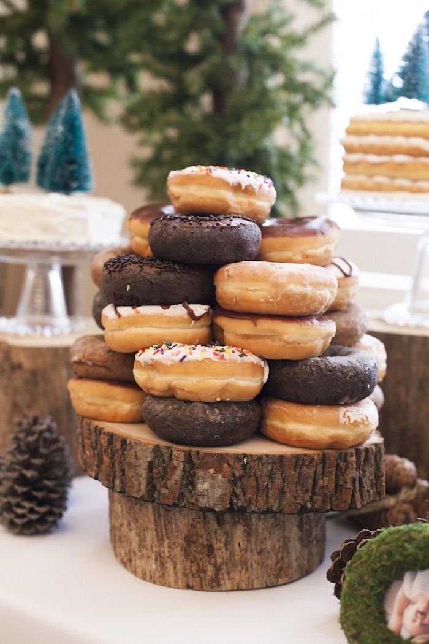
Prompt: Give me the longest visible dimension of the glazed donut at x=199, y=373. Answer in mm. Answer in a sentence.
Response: That's around 93 millimetres.

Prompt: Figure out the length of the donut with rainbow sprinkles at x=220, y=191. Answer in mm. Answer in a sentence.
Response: I'd say 81 millimetres.

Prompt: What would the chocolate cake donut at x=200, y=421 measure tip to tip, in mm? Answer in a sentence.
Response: I make the chocolate cake donut at x=200, y=421 about 80 millimetres.

